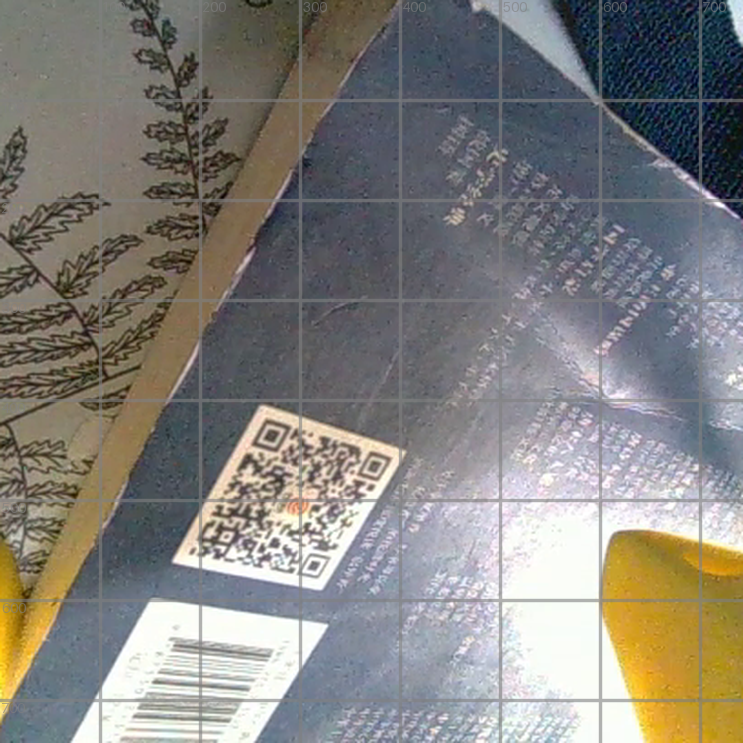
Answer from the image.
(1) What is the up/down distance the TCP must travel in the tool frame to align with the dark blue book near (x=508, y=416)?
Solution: 1.3 cm up.
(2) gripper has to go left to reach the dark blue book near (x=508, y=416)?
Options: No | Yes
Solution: No
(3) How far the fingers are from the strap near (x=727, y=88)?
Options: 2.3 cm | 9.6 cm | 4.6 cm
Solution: 9.6 cm
